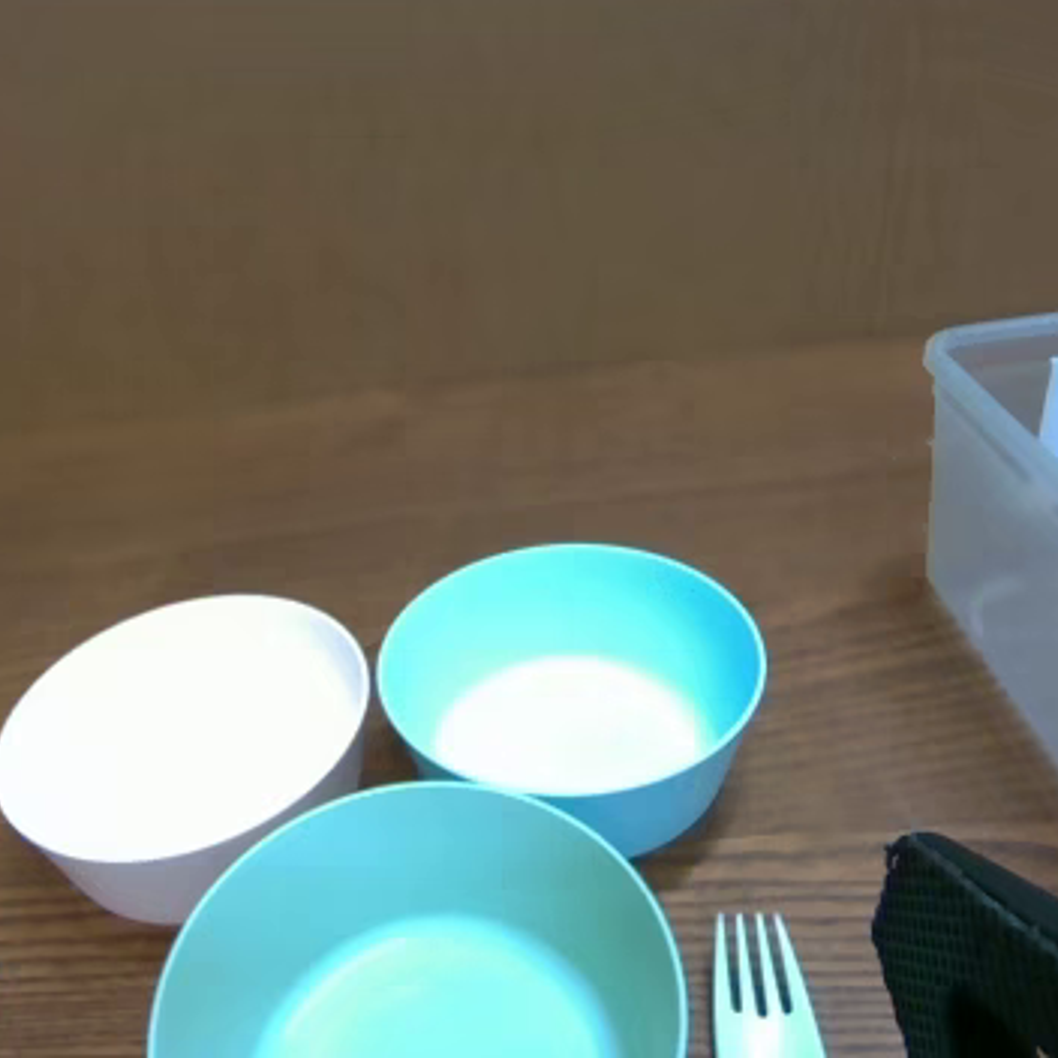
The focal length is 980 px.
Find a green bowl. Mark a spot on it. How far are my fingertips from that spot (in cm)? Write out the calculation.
Where the fingertips would meet: pixel (398, 866), depth ≈ 9.5 cm
Green bowl: pixel (437, 924), depth ≈ 27.3 cm
Forward = object depth - fingertip depth = 27.3 - 9.5 = 17.8 cm
Right of the fingertips ≈ 0.9 cm
Down from the fingertips ≈ 7.9 cm
Total distance = √(forward² + right² + down²) = √(17.8² + 0.9² + 7.9²) = 19.5 cm
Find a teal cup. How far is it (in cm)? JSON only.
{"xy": [575, 653], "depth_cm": 37.0}
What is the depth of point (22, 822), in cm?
28.8
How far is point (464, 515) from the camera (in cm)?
47.7
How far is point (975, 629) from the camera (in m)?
0.35
